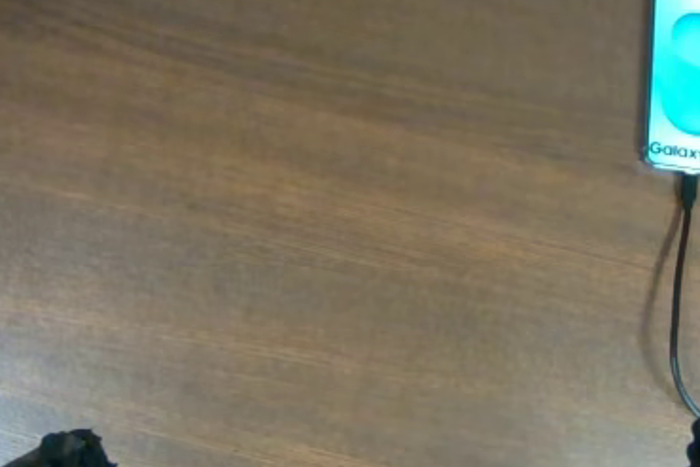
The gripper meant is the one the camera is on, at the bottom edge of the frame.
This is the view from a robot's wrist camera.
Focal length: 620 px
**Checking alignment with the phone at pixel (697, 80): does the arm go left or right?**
Right for the phone at pixel (697, 80).

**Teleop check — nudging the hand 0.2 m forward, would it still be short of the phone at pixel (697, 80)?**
Yes.

